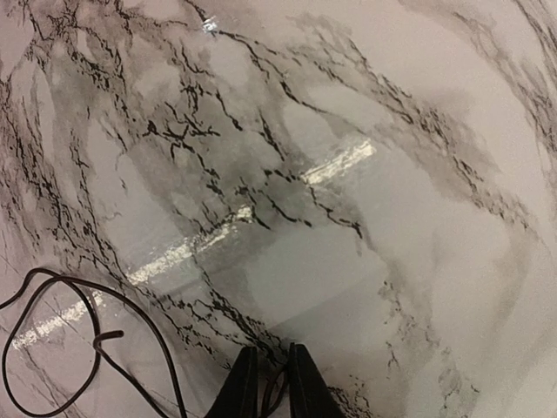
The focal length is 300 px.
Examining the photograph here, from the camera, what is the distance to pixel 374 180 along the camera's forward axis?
0.307ft

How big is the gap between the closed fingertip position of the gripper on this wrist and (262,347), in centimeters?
0.6

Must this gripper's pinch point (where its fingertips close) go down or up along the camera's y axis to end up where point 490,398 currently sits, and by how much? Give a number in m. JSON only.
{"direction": "down", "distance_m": 0.037}

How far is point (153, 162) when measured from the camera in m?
0.095

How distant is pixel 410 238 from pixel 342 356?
47 millimetres

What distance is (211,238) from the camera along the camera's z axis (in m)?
0.095

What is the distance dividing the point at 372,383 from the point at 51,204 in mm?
141

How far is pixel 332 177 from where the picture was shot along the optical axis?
0.094 metres

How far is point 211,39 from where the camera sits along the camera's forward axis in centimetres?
9.4

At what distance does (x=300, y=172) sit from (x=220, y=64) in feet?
0.152

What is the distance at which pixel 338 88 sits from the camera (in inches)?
3.68

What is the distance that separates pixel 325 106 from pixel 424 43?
1.96 inches

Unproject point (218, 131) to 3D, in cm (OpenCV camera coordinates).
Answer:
(-1.7, -2.4, 9.5)

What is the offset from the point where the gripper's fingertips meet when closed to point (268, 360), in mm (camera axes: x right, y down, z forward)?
(-2, -7, -13)

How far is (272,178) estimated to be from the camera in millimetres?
94

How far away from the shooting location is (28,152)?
0.097 m

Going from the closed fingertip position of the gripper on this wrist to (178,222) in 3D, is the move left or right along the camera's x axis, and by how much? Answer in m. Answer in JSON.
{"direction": "left", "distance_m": 0.031}

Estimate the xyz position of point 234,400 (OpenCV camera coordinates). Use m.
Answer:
(-0.009, 0.047, 0.062)

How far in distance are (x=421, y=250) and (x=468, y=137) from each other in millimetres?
46

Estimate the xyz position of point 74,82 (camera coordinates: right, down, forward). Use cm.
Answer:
(-7.9, -5.0, 9.6)

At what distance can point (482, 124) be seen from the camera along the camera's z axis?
9.2cm
